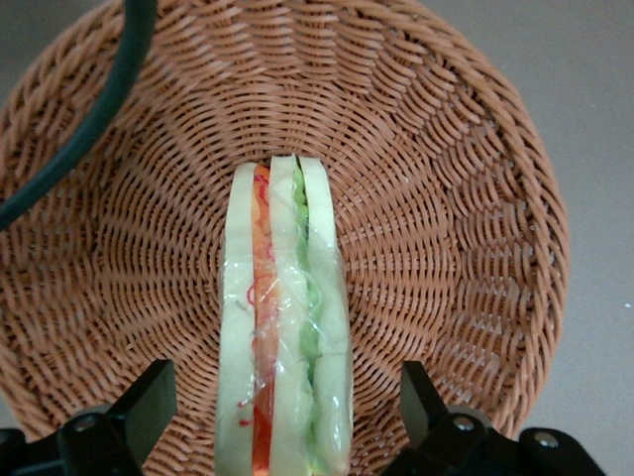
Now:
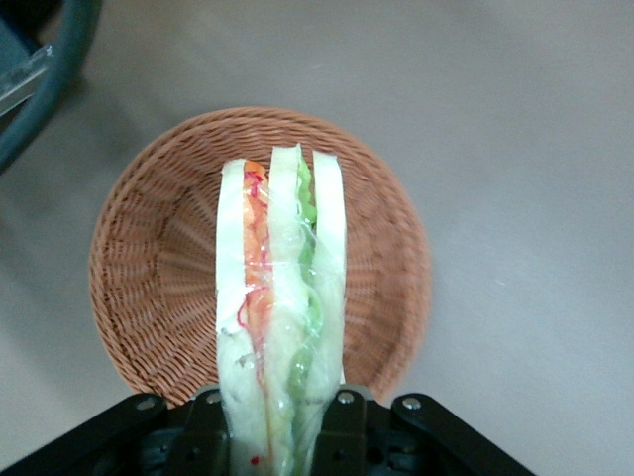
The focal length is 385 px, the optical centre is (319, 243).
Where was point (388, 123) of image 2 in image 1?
[493, 41]
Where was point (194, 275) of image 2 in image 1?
[159, 257]
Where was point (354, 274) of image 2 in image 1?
[419, 275]
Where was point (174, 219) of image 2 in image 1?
[131, 163]
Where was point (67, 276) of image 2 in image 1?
out of view
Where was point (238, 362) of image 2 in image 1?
moved
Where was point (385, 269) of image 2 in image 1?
[472, 272]
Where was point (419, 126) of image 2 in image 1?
[540, 51]
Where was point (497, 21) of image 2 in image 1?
out of view
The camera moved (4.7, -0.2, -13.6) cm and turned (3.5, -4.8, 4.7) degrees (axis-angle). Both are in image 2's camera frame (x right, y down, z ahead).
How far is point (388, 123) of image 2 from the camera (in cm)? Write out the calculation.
Same point in image 1: (493, 41)
Lens distortion: small
Corrected for the turn = (493, 41) rotated by (-3.5, 4.8, -4.7) degrees = (510, 48)
Disparity in x = 510 - 388 = 122 px
Pixels from centre = 510 - 319 = 191 px
Depth = (focal length × move right - pixels from centre × move ahead) / disparity = (385 × 4.7 - 191 × (-13.6)) / 122 = (1809.5 - (-2597.6)) / 122 = 4407.1 / 122 = 36.1 cm
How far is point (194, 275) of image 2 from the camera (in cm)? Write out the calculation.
Same point in image 1: (159, 257)
Lens distortion: small
Corrected for the turn = (159, 257) rotated by (-3.5, 4.8, -4.7) degrees = (197, 291)
Disparity in y = 291 - 275 = 16 px
Pixels from centre = 291 - 243 = 48 px
Depth = (focal length × move down - pixels from centre × move ahead) / disparity = (385 × (-0.2) - 48 × (-13.6)) / 16 = (-77 - (-652.8)) / 16 = 575.8 / 16 = 36.0 cm
